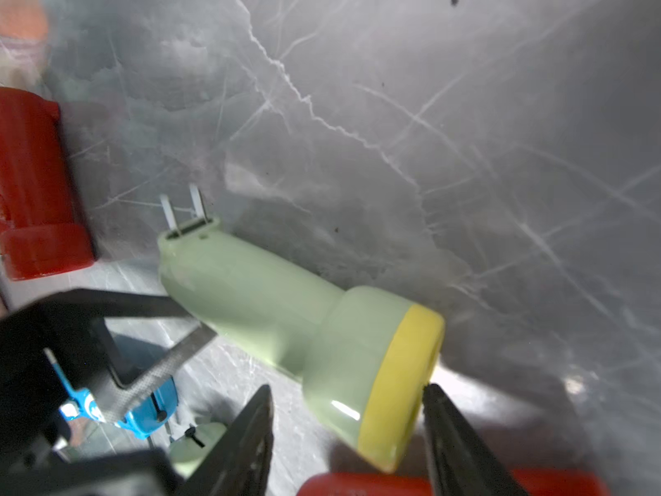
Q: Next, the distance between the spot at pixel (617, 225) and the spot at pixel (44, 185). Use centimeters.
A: 31.5 cm
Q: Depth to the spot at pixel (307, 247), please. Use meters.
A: 0.126 m
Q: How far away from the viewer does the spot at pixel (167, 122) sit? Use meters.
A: 0.157 m
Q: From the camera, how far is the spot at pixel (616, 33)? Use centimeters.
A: 6.5 cm
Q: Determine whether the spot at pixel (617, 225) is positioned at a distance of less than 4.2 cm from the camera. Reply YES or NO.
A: NO
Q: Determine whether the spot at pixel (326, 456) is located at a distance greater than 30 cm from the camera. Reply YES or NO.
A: NO
